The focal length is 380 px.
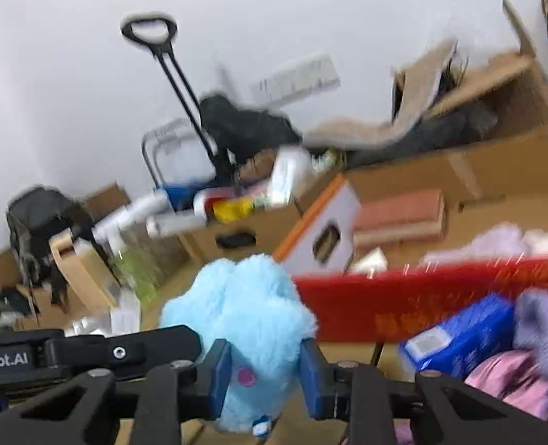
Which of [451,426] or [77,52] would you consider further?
[77,52]

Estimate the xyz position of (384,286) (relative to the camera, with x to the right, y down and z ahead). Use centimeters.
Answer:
(7.3, 4.1, 24.2)

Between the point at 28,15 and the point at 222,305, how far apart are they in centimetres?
178.8

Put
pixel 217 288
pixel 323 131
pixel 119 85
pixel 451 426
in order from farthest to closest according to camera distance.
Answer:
pixel 119 85, pixel 323 131, pixel 217 288, pixel 451 426

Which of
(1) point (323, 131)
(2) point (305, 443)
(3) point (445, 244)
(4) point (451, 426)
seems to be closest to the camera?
(4) point (451, 426)

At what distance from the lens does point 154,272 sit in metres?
0.579

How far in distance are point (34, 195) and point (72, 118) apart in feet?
1.285

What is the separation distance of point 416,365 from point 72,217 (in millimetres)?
1565

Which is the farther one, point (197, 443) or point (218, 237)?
point (218, 237)

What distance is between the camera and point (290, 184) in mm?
472

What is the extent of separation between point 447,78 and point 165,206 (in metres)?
0.532

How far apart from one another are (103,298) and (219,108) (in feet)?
1.780

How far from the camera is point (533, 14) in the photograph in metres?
0.651

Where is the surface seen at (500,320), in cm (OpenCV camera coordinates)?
(12.6, 5.2, 18.0)

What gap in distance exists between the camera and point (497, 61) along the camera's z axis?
0.673m

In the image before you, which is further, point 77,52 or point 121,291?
point 77,52

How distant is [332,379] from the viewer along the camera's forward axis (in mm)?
96

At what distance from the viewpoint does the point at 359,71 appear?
0.928 meters

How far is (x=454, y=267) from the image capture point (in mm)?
214

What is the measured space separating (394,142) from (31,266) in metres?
1.327

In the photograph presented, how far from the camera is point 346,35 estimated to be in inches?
35.17

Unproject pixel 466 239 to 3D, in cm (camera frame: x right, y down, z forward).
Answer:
(19.4, 1.3, 35.0)

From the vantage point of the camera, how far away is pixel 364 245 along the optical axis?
0.408m
